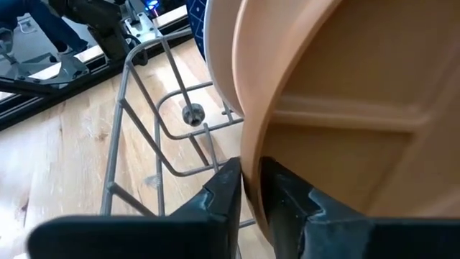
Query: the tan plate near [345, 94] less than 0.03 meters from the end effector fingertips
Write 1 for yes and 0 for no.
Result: 0
